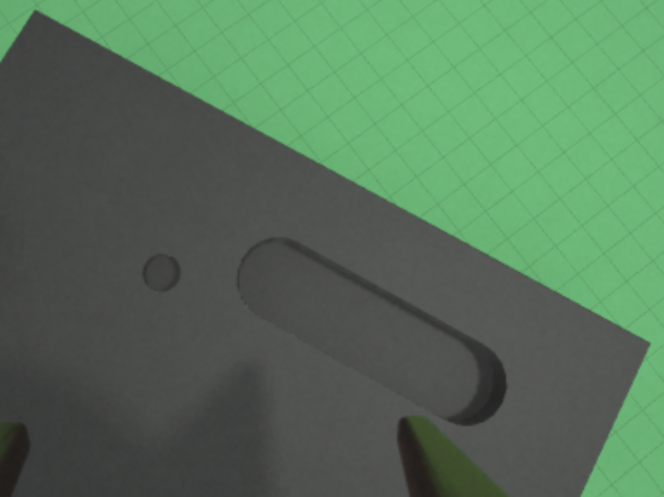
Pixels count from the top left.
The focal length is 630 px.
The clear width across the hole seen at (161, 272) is 0.011 metres.
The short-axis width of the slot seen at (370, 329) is 0.023 metres.
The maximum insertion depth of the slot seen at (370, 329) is 0.011 metres.
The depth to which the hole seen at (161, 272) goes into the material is 0.005 metres.
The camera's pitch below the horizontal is 82°.
